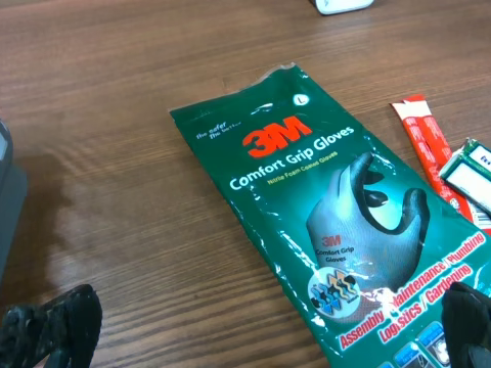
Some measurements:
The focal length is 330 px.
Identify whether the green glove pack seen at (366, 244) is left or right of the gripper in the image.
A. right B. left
A
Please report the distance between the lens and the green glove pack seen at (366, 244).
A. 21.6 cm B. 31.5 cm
A
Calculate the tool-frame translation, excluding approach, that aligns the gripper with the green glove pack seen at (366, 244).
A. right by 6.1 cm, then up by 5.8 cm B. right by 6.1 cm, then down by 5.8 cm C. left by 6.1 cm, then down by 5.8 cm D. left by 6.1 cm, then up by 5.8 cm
B
